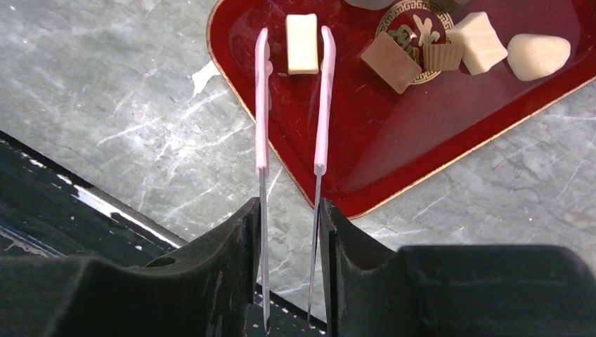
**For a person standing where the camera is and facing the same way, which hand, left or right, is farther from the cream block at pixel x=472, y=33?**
left

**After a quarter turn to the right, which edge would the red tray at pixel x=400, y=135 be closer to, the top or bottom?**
bottom

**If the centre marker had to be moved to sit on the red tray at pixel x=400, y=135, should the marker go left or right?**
right

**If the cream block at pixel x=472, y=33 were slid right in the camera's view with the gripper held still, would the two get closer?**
no

